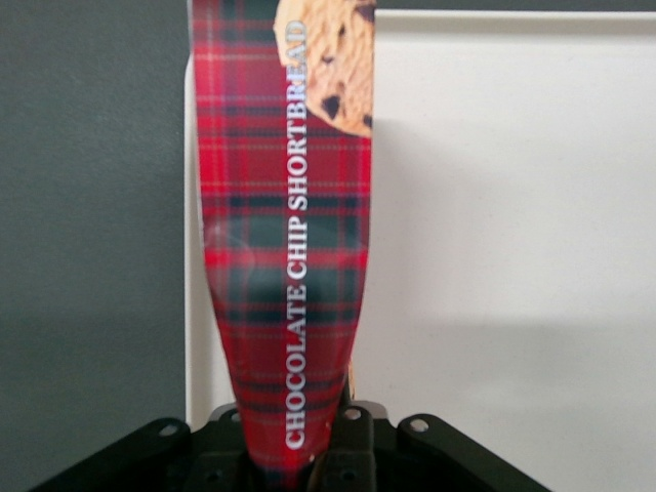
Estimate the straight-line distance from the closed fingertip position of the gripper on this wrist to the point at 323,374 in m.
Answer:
0.069

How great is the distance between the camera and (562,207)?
200 millimetres

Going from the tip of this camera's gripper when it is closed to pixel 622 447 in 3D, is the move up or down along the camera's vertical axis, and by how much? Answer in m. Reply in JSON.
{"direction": "down", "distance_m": 0.051}

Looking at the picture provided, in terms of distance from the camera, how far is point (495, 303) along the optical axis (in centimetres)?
20.4

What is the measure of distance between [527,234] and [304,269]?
0.152m

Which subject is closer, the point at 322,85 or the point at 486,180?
the point at 322,85

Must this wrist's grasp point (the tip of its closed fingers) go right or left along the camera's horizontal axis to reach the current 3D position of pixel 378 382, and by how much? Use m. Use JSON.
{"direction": "right", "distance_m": 0.037}

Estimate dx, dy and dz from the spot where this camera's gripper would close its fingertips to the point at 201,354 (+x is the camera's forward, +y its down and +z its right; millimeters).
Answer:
(39, 0, -54)

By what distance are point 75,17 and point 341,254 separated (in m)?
0.207

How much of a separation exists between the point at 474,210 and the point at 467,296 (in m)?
0.044

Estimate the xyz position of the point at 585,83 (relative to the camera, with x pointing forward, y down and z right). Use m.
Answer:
(0.196, -0.083, 0.127)

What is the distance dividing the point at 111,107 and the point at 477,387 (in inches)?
9.40

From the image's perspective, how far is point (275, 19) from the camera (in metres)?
0.086

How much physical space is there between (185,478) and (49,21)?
0.228 m

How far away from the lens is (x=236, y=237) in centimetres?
9.2

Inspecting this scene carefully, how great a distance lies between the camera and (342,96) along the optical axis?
8.8cm

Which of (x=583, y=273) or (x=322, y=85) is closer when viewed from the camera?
(x=322, y=85)

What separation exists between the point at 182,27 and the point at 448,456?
0.720 feet

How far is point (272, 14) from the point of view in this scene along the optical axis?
3.36 inches

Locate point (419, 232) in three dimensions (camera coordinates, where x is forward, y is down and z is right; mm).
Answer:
(201, -10, 45)

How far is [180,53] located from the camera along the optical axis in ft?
0.658

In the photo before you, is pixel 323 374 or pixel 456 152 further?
pixel 456 152

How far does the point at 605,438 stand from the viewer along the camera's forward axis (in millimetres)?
209

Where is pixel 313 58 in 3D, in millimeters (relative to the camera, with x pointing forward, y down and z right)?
(86, -42, -4)

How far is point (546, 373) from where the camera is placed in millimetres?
207
